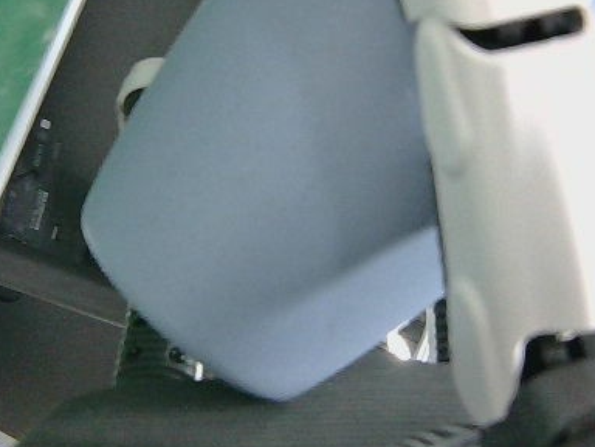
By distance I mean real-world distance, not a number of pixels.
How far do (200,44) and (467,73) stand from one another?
0.04 meters

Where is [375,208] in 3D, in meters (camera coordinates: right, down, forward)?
(0.010, -0.002, 0.094)

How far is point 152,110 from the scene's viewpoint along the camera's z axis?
0.348ft

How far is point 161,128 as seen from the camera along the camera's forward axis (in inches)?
4.07

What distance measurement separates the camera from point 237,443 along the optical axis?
8.8 cm

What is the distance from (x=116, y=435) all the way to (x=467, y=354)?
0.144ft

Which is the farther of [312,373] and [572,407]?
[312,373]

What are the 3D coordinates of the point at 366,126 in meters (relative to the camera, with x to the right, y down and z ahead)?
(0.009, -0.012, 0.091)

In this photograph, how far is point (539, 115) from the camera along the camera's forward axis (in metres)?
0.07

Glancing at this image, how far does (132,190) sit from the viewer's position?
0.348ft

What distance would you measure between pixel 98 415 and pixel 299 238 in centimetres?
3.4

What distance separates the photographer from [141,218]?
0.10 meters

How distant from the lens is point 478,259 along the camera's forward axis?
2.88 inches

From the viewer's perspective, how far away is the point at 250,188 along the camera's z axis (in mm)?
96

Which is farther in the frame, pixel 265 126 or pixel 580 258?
pixel 265 126

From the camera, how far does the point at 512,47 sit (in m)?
0.07

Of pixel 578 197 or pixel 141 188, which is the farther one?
pixel 141 188

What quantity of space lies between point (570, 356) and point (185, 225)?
0.05 metres

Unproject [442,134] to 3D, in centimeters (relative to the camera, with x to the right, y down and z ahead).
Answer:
(1.5, -0.9, 7.5)

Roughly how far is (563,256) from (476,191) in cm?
1.0

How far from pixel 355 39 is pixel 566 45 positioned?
0.090 feet
